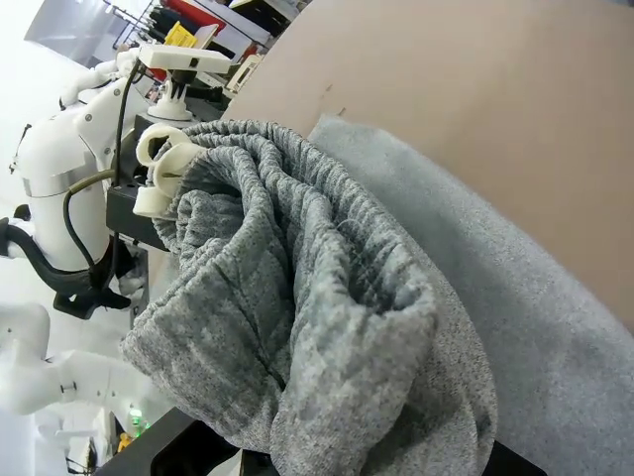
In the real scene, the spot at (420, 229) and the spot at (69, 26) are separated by 5460 mm, point to point.
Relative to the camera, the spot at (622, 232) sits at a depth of 121 mm.
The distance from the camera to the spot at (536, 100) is 178 mm.
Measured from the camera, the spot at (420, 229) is 213 mm away.
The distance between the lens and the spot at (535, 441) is 119 mm.
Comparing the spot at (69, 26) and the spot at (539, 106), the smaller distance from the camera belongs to the spot at (539, 106).
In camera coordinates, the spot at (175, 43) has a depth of 1982 mm.
